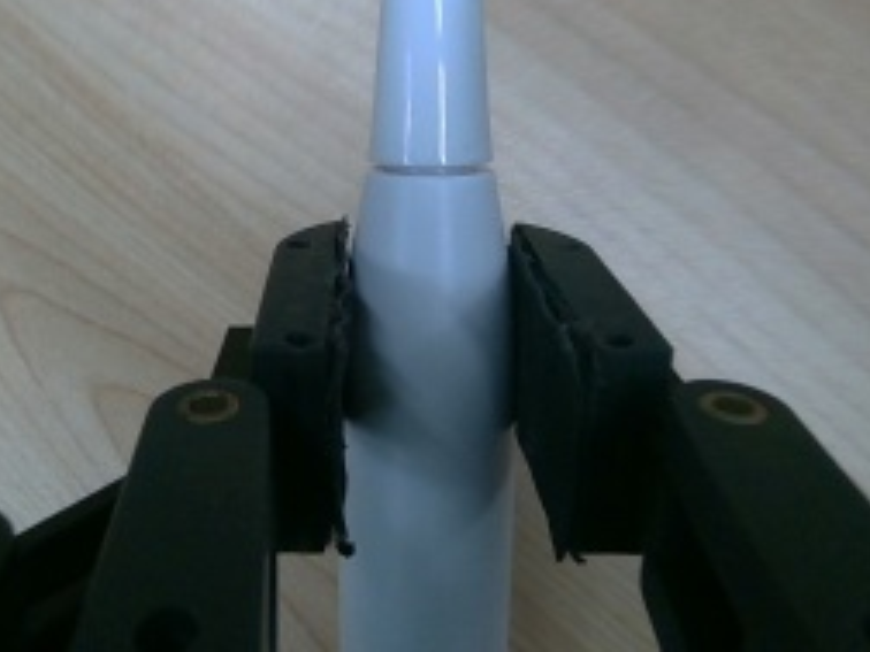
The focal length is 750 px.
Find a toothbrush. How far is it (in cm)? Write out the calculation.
Position in the image: (429, 501)
Opposite edges: (357, 238), (502, 238)
Size in pixels = 502 − 357 = 145 px
Real size ≈ 1.7 cm
Depth = focal length × real size / size in pixels = 750 × 1.7 / 145 = 8.8 cm
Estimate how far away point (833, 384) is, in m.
0.14
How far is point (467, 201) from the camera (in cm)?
8.6
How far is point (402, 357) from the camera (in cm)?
8.8
